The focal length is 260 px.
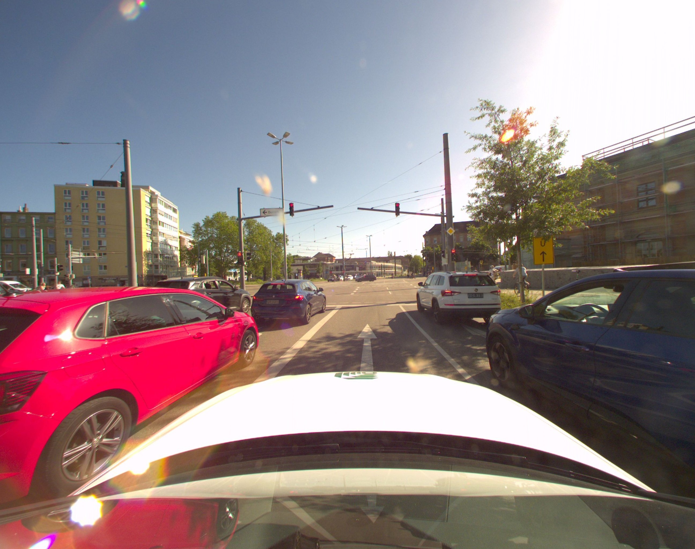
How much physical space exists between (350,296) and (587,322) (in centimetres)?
1773

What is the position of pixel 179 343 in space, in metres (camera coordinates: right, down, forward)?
(-1.87, 0.75, 2.82)

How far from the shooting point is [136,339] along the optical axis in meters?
2.38

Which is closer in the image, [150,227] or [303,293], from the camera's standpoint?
[303,293]

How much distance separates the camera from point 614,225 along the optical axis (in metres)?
27.6

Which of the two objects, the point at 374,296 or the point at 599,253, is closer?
the point at 374,296

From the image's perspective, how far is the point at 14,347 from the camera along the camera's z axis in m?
1.70

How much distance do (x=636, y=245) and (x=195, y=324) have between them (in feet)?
146

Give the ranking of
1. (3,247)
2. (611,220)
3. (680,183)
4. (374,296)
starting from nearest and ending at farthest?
(374,296) → (680,183) → (611,220) → (3,247)

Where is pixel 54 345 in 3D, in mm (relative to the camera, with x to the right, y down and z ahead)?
(-2090, 500, 1825)

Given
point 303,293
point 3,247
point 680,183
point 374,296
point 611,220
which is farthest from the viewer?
point 3,247

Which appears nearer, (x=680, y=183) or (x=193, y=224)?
(x=680, y=183)

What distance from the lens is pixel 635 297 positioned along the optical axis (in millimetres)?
1943

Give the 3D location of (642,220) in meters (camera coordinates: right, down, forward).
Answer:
(28.61, -5.14, 25.66)

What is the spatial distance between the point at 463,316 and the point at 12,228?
87.4 metres

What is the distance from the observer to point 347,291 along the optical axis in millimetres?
25763

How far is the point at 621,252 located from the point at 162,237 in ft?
284

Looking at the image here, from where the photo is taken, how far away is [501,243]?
9.57 meters

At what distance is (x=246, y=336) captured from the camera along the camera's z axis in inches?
176

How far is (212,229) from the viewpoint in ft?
242

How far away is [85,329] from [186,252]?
2963 inches

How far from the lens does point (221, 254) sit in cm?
6750

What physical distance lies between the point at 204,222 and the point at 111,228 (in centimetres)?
1872
